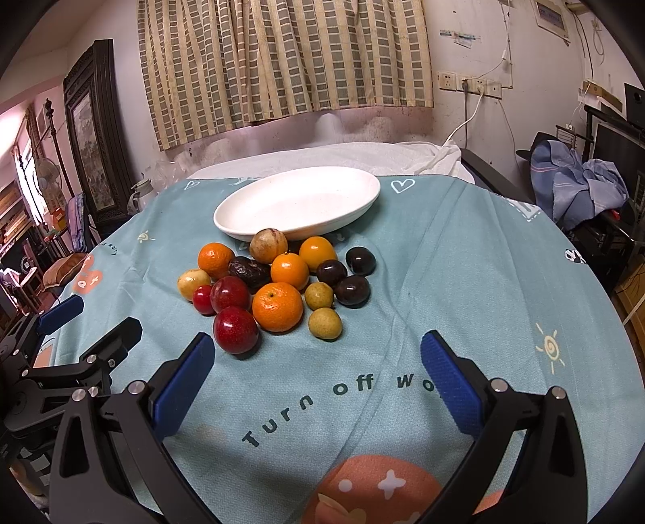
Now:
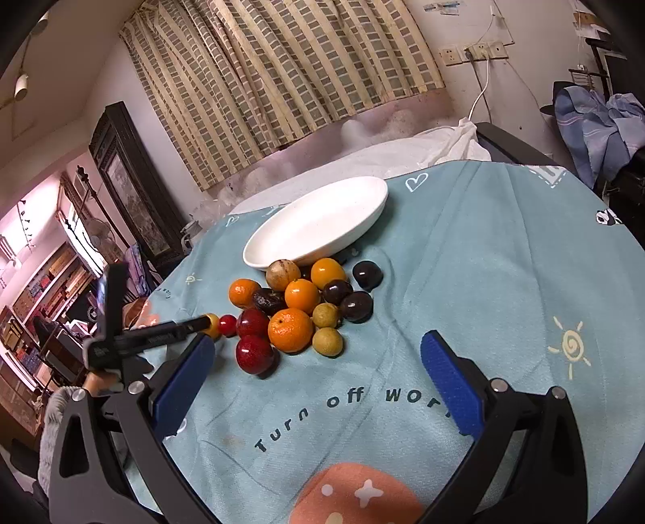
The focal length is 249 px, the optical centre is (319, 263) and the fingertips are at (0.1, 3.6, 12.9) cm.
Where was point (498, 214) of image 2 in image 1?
[486, 231]
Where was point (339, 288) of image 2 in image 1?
[336, 269]
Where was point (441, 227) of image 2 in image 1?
[434, 231]
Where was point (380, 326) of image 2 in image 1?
[382, 313]
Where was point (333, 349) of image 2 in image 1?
[334, 331]
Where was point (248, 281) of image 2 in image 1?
[223, 246]
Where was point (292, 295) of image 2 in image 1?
[281, 268]
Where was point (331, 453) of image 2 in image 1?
[347, 446]
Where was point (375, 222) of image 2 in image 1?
[365, 213]
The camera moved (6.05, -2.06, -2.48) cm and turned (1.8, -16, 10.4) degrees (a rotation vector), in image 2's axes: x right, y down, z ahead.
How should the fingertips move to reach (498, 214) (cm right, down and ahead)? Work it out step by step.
Match in image 1: (486, 231)
Lens distortion: significant, but it mostly cancels in the depth
Corrected for the turn = (486, 231) rotated by (-1.8, 16, -10.4) degrees = (600, 186)
Shift in x = 600 - 498 = 102 px
Pixels from centre = 600 - 319 = 281 px
Depth = (focal length · move right - pixels from centre · move ahead) / shift = (249 · 6.05 - 281 · (-2.48)) / 102 = (1506.45 - (-696.88)) / 102 = 2203.33 / 102 = 21.6 cm
Right of the camera ≈ 19.5 cm
Down from the camera ≈ -5.4 cm
From the fingertips = (right, down, depth) - fingertips = (19.5, -5.4, 21.6) - (0.1, 3.6, 12.9) = (19.4, -9.0, 8.7) cm
Between the fingers? no
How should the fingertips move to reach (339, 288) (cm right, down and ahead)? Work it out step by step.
Match in image 1: (336, 269)
Lens distortion: small
Corrected for the turn = (336, 269) rotated by (-1.8, 16, -10.4) degrees = (410, 267)
Shift in x = 410 - 339 = 71 px
Pixels from centre = 410 - 319 = 91 px
Depth = (focal length · move right - pixels from centre · move ahead) / shift = (249 · 6.05 - 91 · (-2.48)) / 71 = (1506.45 - (-225.68)) / 71 = 1732.13 / 71 = 24.4 cm
Right of the camera = (x - centre x) · depth / focal length = (339 - 319) · 24.4 / 249 = 2.0 cm
Down from the camera = (y - centre y) · depth / focal length = (288 - 263) · 24.4 / 249 = 2.4 cm
From the fingertips = (right, down, depth) - fingertips = (2.0, 2.4, 24.4) - (0.1, 3.6, 12.9) = (1.9, -1.2, 11.5) cm
Between the fingers? no
